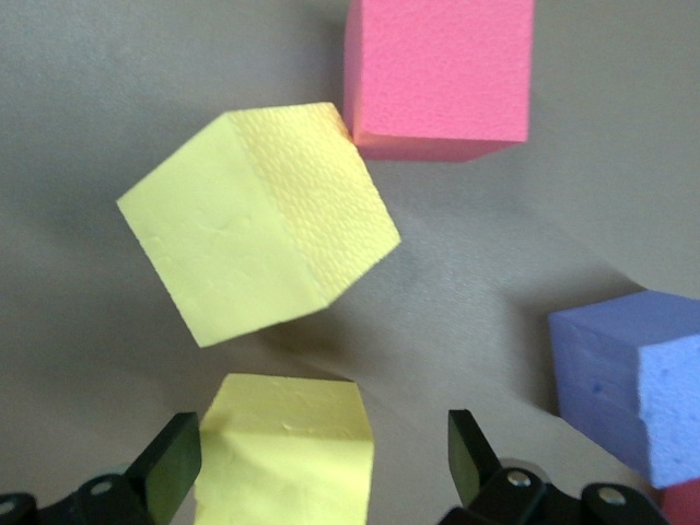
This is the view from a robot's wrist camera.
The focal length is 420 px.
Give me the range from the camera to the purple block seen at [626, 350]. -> The purple block seen at [626, 350] sits about 16.4 centimeters away.
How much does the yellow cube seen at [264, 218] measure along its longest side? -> 8.4 centimeters end to end.
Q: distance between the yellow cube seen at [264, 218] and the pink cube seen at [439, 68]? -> Roughly 8.0 centimeters in a straight line.
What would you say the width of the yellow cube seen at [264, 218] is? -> Probably around 5.9 centimeters.
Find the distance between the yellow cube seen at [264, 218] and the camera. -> Depth: 11.9 centimeters.
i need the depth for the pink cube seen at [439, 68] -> Somewhere near 14.3 centimeters.
